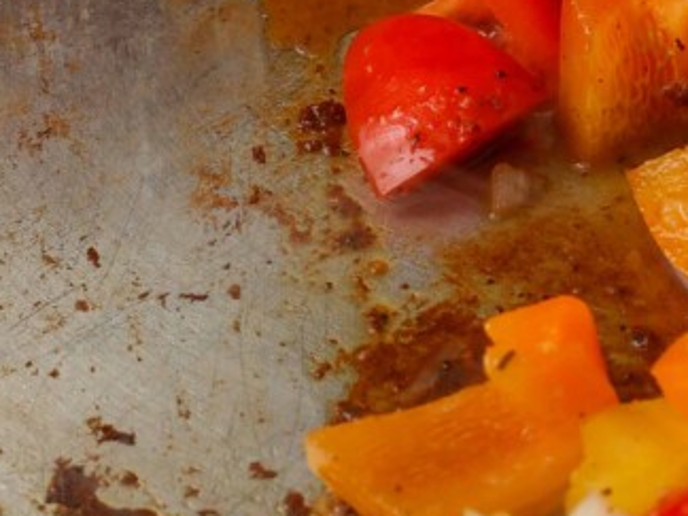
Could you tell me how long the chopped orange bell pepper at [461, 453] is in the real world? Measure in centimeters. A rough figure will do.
3
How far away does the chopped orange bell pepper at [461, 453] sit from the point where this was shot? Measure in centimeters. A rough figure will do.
32
